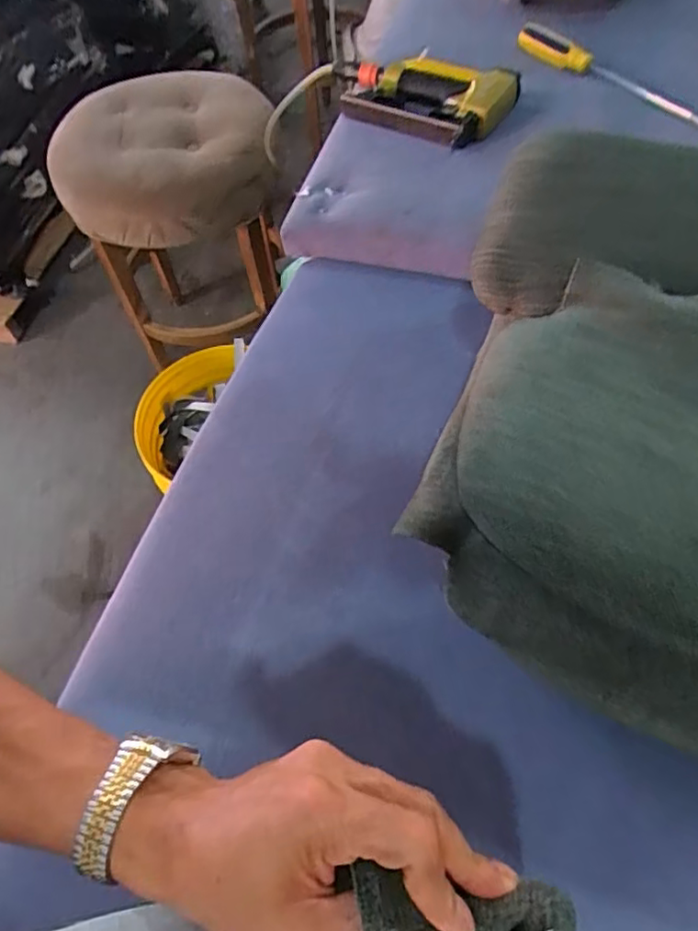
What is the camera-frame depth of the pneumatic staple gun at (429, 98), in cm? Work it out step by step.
Edge pixels: (346, 89), (509, 114)
Actual size across the line of sight ≈ 20.1 cm
Apparent size = sqrt((509 - 346)^2 + (114 - 89)^2) = 165 px
Focal length ≈ 600 px
Depth = focal length * actual size / apparent size = 600 * 20.1 / 165 = 73.1 cm
